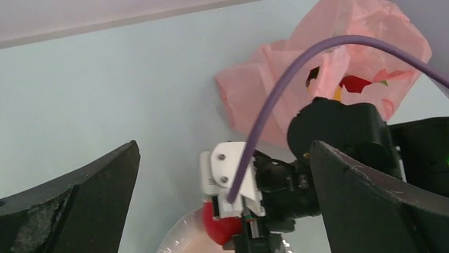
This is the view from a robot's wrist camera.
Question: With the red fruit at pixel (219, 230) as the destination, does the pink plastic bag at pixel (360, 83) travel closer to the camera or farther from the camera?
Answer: closer

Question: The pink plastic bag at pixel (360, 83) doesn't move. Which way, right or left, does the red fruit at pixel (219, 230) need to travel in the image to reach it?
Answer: right

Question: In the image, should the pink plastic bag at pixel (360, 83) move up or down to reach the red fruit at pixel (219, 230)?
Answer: down

